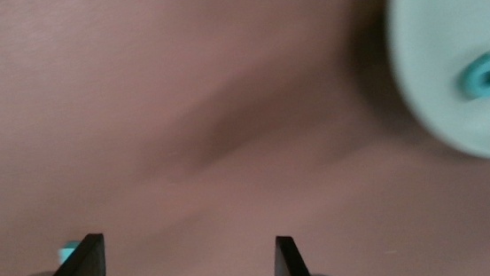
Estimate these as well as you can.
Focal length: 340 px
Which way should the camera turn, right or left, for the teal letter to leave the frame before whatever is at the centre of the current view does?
left
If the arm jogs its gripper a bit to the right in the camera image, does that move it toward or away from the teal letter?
toward
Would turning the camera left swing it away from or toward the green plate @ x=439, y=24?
away from
